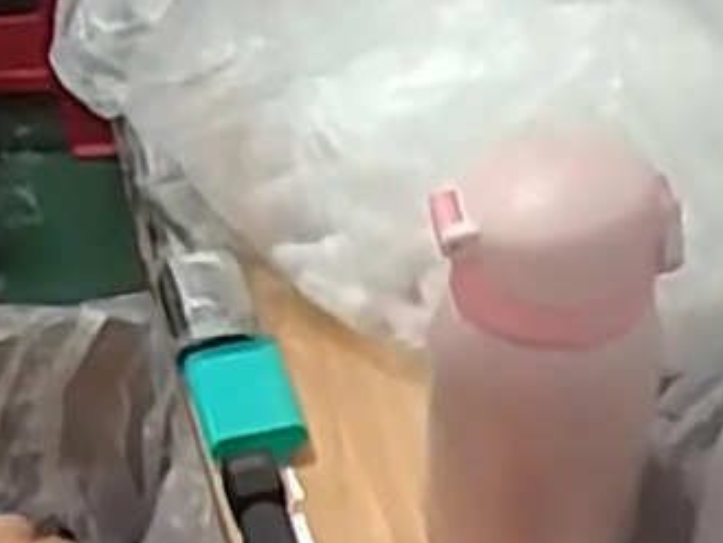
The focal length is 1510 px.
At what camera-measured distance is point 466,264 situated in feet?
1.675

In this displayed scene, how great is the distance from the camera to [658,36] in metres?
0.658

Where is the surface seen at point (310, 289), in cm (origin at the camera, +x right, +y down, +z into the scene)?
(-2.3, 0.8, 70.3)

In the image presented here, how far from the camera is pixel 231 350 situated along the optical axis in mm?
667

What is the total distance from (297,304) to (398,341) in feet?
0.190

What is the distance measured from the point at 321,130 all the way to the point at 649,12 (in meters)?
0.170

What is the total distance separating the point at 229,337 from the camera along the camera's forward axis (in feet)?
2.177

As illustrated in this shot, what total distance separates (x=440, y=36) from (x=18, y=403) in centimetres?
33.8

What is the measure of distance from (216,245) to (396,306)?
0.091 meters

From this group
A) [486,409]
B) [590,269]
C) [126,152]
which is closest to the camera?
[590,269]

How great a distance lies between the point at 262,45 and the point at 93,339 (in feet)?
0.877

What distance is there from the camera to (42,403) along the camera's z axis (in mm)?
846

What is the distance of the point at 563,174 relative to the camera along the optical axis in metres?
0.508

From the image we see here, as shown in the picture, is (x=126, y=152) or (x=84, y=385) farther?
(x=84, y=385)

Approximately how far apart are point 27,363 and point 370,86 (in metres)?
0.268

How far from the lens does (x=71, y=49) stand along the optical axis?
746 mm

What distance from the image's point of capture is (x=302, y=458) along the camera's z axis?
635 mm

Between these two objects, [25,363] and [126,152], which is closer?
[126,152]

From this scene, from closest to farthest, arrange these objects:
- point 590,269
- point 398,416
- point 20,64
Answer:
1. point 590,269
2. point 398,416
3. point 20,64

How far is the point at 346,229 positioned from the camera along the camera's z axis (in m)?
0.715

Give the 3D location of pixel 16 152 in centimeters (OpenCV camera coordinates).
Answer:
(-47.8, -16.6, 207.9)

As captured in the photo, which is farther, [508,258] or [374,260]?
[374,260]

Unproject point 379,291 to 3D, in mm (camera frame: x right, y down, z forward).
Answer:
(8, 9, 696)
